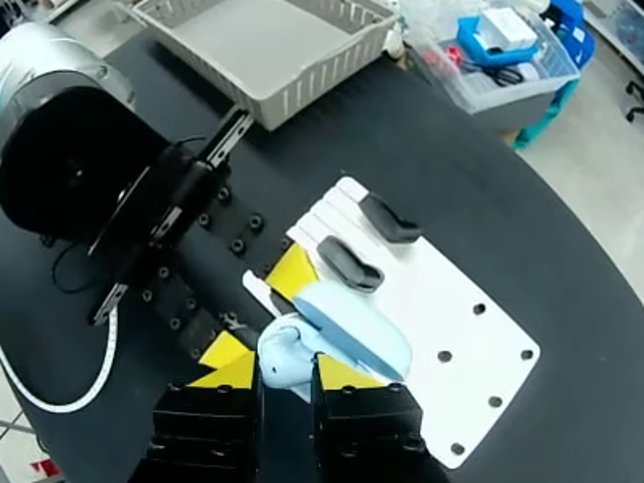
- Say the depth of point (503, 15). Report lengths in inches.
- Depth: 20.9 inches.
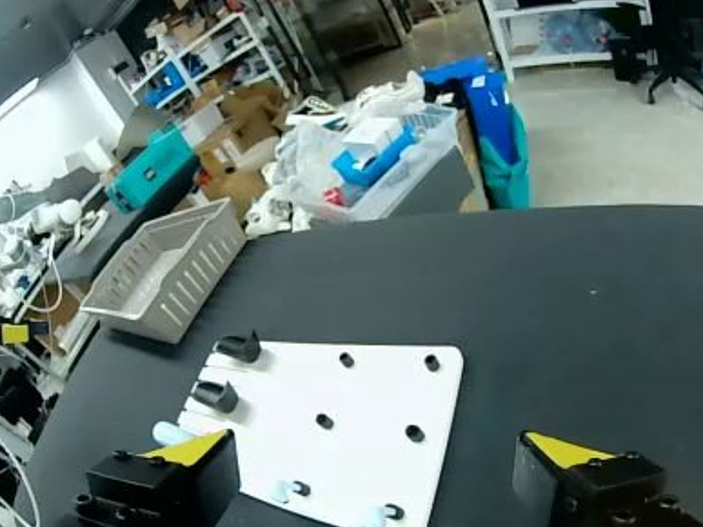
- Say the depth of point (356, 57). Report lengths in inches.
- Depth: 196.7 inches.
